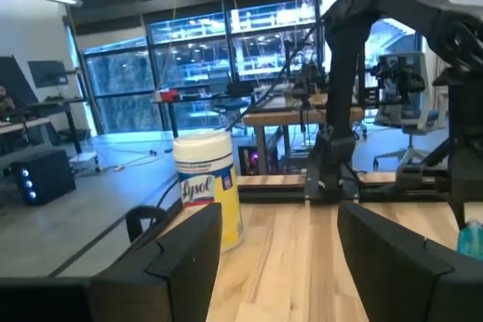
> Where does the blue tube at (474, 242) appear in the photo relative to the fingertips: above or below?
below
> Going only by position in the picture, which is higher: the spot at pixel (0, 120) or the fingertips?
the spot at pixel (0, 120)
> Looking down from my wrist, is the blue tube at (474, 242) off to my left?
nope
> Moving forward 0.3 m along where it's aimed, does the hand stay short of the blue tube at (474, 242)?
nope
